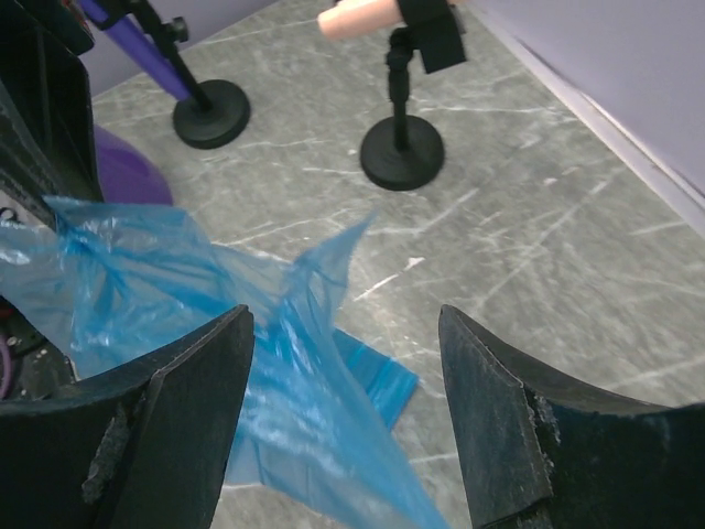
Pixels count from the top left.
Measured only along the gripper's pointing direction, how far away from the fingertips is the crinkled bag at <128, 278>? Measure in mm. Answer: Approx. 15 mm.
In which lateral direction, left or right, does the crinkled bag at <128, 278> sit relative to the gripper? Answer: Left.
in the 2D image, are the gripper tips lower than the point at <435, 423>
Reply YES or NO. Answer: NO.
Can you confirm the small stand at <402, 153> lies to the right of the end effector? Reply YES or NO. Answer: YES.
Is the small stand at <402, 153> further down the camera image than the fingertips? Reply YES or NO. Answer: NO.
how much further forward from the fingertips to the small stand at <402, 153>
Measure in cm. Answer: Approx. 37.7 cm.
